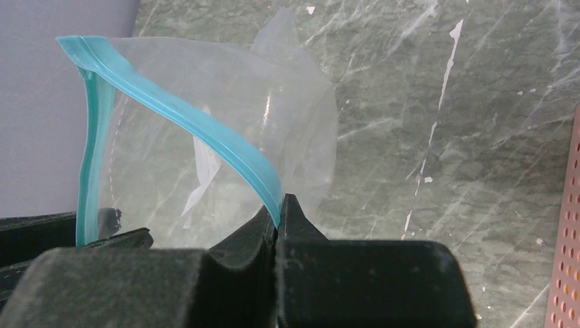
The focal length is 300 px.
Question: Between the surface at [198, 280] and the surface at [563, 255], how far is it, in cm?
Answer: 34

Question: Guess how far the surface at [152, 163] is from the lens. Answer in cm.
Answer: 47

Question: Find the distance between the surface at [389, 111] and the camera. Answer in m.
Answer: 0.34

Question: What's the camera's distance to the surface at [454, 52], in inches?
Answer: 13

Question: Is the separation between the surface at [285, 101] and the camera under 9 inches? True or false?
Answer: false

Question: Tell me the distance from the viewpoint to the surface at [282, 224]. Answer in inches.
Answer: 4

